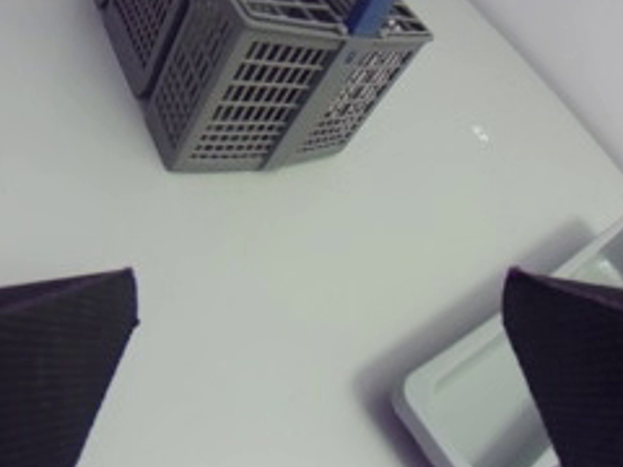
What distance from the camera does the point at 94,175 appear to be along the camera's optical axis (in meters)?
0.317

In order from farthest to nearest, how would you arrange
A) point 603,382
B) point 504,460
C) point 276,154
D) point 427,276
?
point 427,276, point 276,154, point 504,460, point 603,382

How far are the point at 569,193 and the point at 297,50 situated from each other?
1.329ft

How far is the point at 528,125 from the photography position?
64.2 centimetres

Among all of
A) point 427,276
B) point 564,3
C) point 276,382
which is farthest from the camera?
point 564,3

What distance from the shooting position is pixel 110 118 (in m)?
0.348

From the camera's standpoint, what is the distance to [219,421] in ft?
0.882

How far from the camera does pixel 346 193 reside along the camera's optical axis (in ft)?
1.358

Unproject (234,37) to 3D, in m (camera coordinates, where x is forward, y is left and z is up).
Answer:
(0.279, 0.038, 0.096)

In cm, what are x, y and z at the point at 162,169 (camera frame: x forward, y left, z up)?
(34.5, 9.0, 3.7)

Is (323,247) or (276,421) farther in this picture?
(323,247)

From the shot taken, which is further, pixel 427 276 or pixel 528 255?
pixel 528 255

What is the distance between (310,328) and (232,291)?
0.048m

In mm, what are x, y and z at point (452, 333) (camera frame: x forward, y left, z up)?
(380, -92, -68)

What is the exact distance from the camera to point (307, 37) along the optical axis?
0.947 feet

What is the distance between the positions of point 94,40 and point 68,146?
10.6cm

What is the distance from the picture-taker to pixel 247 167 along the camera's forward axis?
0.375m

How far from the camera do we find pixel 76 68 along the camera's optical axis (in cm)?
35.7

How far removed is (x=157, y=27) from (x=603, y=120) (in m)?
0.629

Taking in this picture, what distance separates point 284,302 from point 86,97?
0.177 meters

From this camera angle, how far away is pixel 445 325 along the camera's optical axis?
380 millimetres

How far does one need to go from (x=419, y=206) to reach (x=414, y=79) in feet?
0.618

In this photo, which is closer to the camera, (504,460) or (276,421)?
(276,421)
